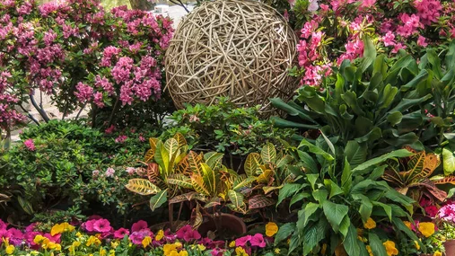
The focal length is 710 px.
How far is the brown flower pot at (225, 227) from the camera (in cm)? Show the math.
Edge pixels: (197, 228), (246, 228)
Real size ≈ 32.9 cm
Size in pixels = 246 - 197 = 49 px
Distance from the camera = focal length * real size / size in pixels = 710 * 32.9 / 49 = 476.7 cm
